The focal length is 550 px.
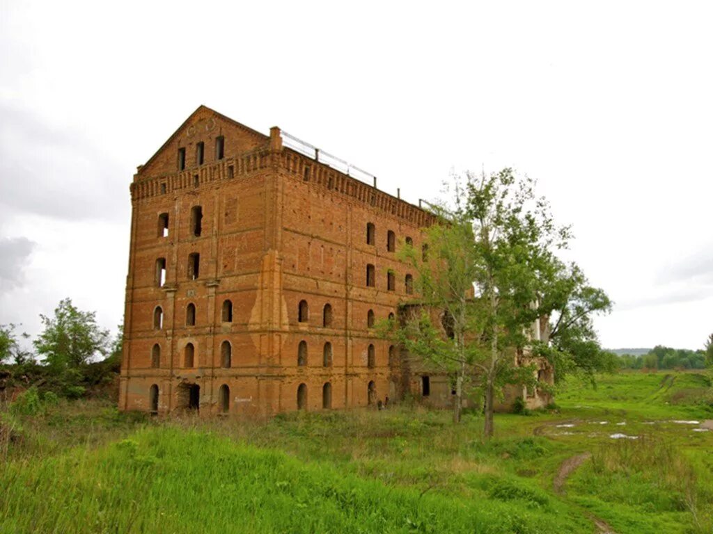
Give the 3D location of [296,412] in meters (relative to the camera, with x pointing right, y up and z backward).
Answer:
(-2.68, -6.56, -24.66)

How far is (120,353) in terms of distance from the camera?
3762 cm

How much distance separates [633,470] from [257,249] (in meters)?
18.0

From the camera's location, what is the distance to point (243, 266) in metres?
25.9

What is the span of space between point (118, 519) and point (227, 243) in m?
21.7

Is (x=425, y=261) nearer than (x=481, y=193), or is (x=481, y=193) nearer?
(x=481, y=193)

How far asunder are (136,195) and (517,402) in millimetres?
24497

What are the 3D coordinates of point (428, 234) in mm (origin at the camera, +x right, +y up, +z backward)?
(3325, 1494, -25297)

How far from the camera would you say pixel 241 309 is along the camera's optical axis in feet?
84.0

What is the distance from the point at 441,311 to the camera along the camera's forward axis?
108 feet

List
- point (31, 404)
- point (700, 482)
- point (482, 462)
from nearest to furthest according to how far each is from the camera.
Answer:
1. point (700, 482)
2. point (482, 462)
3. point (31, 404)

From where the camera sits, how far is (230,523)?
639cm

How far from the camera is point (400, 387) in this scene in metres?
33.6

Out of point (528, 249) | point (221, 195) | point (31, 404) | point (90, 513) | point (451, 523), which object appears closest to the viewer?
point (90, 513)

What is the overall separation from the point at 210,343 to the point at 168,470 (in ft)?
60.1

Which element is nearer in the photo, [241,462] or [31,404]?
[241,462]

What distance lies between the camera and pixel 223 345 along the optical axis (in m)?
26.2

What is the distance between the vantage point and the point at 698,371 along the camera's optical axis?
4997 centimetres

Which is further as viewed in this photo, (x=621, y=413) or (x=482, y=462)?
(x=621, y=413)

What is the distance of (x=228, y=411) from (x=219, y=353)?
2.72 meters

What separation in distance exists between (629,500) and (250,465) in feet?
23.7

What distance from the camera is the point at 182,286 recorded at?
2797 cm

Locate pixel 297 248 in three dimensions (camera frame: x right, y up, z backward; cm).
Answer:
(-287, 90, -2678)
